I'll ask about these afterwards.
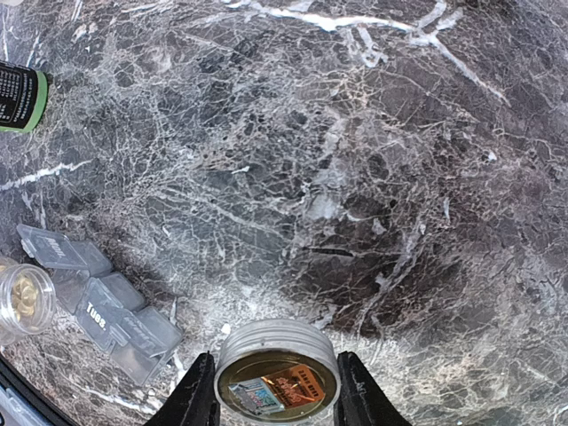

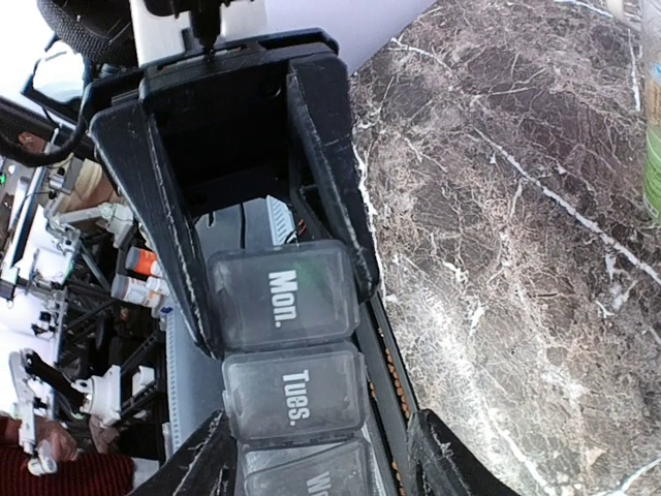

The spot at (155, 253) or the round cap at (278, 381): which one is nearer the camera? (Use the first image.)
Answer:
round cap at (278, 381)
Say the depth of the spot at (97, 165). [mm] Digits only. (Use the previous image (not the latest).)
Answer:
156
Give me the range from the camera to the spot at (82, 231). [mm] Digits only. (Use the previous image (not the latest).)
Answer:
163
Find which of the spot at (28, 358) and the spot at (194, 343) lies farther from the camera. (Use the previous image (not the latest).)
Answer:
spot at (28, 358)
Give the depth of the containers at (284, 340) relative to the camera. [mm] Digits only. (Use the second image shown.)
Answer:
93
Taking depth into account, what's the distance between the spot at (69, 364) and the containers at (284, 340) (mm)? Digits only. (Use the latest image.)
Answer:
3616
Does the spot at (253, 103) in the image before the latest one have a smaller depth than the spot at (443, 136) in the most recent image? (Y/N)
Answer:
Y.
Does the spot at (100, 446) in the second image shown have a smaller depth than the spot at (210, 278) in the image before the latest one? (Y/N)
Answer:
N.
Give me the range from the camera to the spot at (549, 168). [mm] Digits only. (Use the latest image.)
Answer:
268
